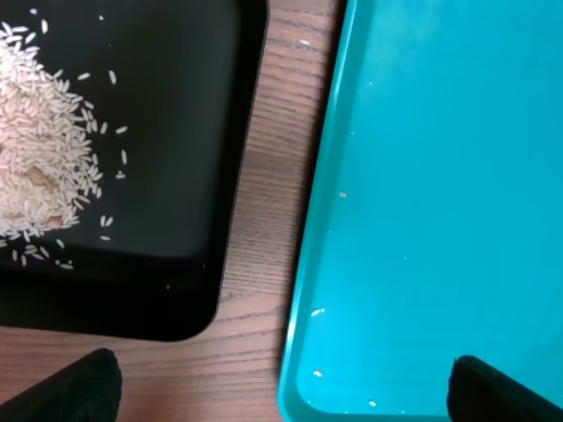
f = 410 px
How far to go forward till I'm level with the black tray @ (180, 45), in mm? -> 144
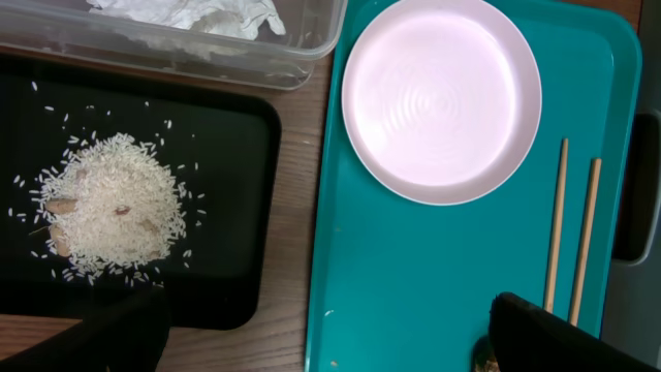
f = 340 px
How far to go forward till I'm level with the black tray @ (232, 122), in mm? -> 213
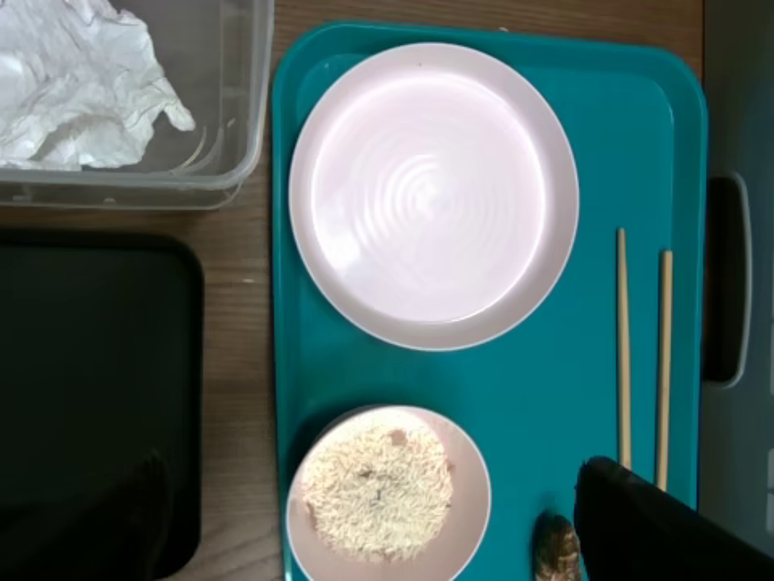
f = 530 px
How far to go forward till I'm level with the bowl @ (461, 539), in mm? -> 151
